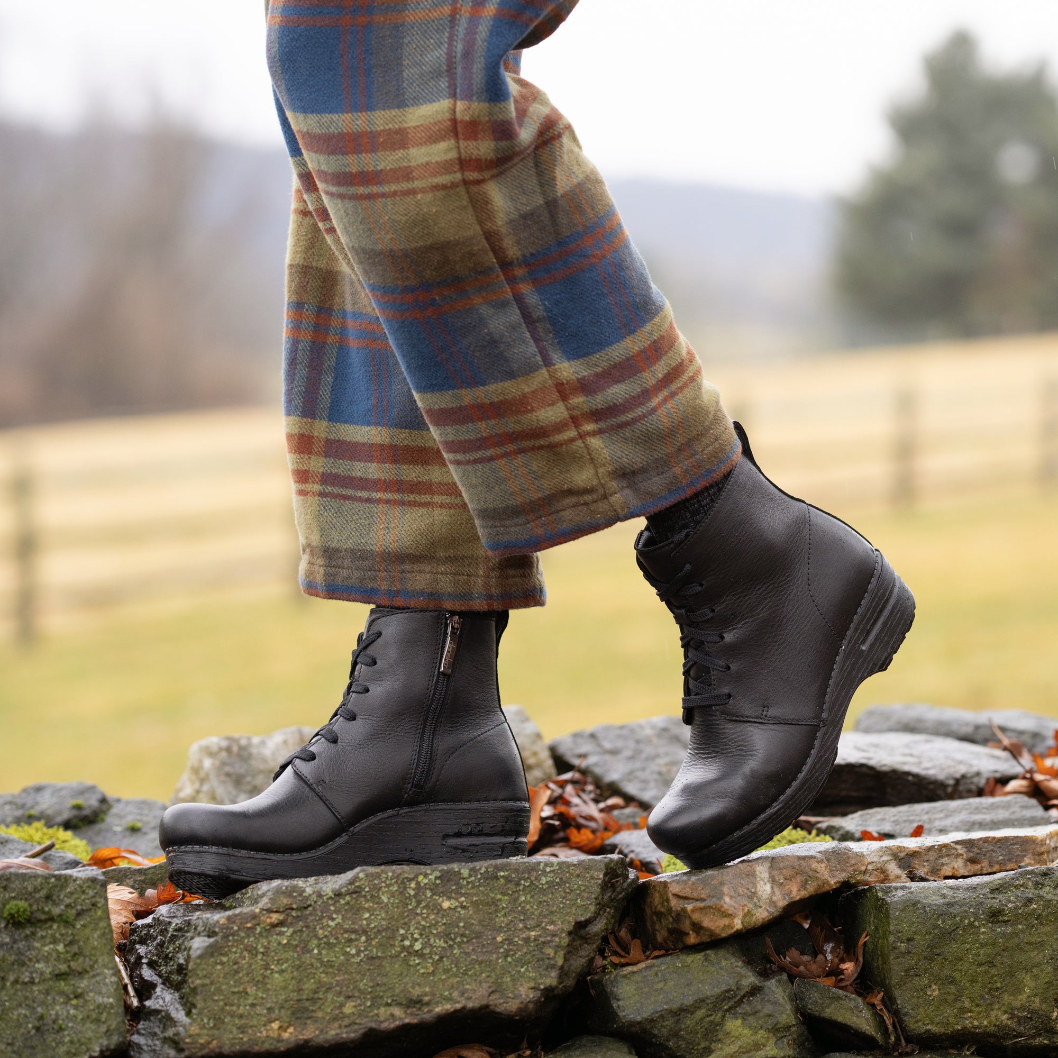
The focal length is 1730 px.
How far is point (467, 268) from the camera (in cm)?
114.1
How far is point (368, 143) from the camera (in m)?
1.136
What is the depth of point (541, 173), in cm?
114.5
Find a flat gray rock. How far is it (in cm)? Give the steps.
Position in the image: (940, 817)
Endpoints: (815, 827), (1044, 810)
Size in the image = √((1044 - 815)² + (827 - 810)²) = 230 px
True size ≈ 20.8 cm
Depth = focal length × true size / size in the image = 1730 × 20.8 / 230 = 156.5 cm
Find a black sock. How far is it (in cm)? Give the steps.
Position in the image: (685, 512)
Endpoints: (654, 534), (730, 475)
Size in the image = √((730 - 654)² + (534 - 475)²) = 96 px
True size ≈ 6.9 cm
Depth = focal length × true size / size in the image = 1730 × 6.9 / 96 = 124.3 cm
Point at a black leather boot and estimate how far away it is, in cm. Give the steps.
Position in the image: (766, 658)
Endpoints: (728, 861), (794, 499)
Size in the image = √((794 - 728)² + (861 - 499)²) = 368 px
True size ≈ 26.8 cm
Depth = focal length × true size / size in the image = 1730 × 26.8 / 368 = 126.0 cm
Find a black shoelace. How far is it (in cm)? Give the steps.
Position in the image: (692, 640)
Endpoints: (677, 574), (709, 705)
Size in the image = √((709 - 677)² + (705 - 574)²) = 135 px
True size ≈ 9.9 cm
Depth = focal length × true size / size in the image = 1730 × 9.9 / 135 = 126.9 cm
